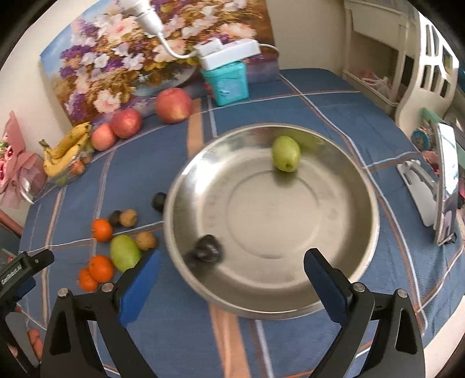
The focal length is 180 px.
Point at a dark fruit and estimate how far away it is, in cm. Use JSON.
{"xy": [207, 251], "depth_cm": 17.1}
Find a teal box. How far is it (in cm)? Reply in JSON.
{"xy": [227, 81], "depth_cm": 29.1}
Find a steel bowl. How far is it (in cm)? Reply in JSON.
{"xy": [360, 256], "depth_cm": 12.9}
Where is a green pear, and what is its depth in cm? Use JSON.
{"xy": [124, 251], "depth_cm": 17.5}
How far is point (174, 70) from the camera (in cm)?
31.7
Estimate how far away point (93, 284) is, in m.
0.175
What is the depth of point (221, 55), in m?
0.248
